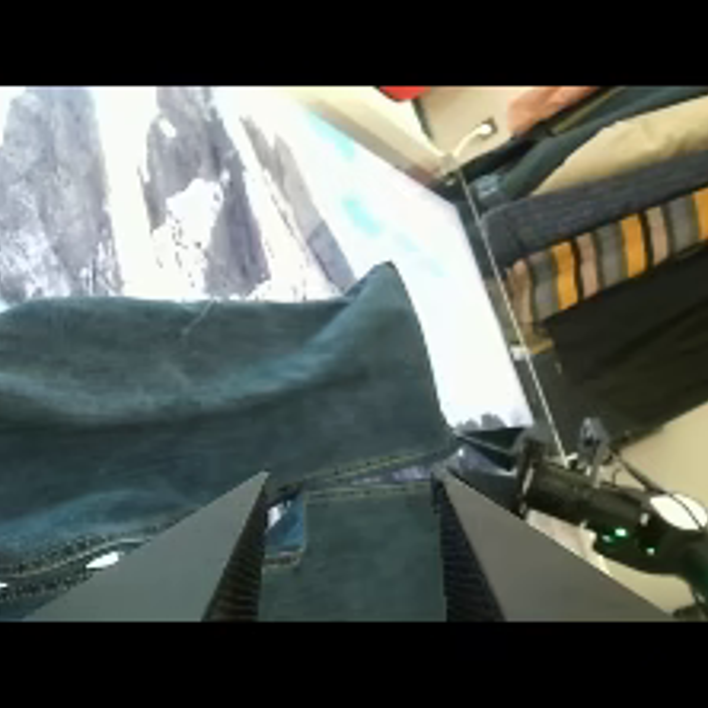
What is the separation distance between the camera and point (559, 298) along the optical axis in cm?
140.3

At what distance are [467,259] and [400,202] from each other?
0.200m

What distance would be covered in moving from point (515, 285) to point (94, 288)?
96.9cm

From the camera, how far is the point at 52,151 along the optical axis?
62.7 cm

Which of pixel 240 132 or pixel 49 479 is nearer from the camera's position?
pixel 49 479

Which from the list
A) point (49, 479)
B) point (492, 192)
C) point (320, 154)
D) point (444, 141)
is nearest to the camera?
point (49, 479)

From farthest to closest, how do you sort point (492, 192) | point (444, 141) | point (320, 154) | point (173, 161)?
point (444, 141) > point (492, 192) > point (320, 154) > point (173, 161)

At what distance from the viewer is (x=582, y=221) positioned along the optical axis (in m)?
1.413

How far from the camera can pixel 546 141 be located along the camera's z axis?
1.517 metres

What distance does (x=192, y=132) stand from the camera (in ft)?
2.687

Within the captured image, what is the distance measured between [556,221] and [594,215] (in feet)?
0.225

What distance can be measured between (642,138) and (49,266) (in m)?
1.192

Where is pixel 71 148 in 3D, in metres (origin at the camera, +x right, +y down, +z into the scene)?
(-0.241, -0.176, 0.649)

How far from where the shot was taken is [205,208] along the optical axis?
77.8cm

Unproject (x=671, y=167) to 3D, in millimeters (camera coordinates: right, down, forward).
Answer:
(572, -337, 1402)

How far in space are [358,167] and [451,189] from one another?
366 mm

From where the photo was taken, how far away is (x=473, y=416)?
1090 mm

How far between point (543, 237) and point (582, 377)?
0.290 m

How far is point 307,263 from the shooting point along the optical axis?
90.4 centimetres

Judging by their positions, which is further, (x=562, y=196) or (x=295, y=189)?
(x=562, y=196)

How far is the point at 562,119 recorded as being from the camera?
1.550 metres

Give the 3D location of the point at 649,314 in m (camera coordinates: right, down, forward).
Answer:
(0.537, -0.073, 1.409)
